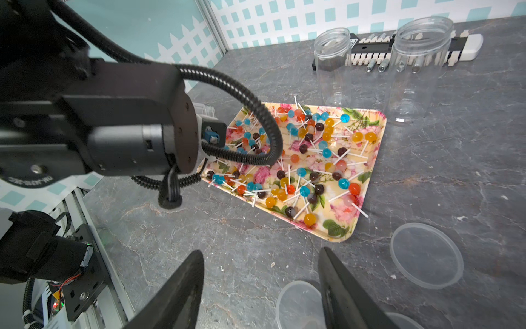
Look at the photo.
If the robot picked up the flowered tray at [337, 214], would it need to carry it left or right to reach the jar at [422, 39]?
right
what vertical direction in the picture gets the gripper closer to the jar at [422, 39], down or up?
up
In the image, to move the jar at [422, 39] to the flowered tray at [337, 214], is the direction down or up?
down
